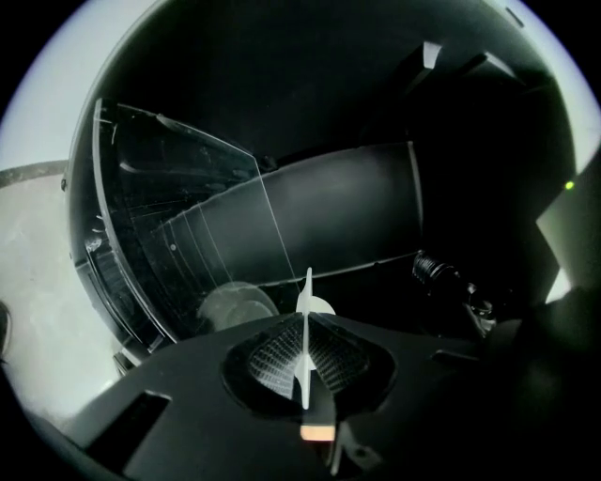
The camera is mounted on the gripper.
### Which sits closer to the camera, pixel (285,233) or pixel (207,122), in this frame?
It's pixel (207,122).

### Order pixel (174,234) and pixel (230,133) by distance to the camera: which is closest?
I'd say pixel (230,133).

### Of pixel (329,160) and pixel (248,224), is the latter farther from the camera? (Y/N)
Y

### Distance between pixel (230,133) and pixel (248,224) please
I'd say 22.3cm.

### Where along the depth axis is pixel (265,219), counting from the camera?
About 31.9cm.

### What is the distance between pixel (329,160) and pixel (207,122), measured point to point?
Somewhere around 23.2cm.

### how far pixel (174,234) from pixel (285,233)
Around 35.4cm.

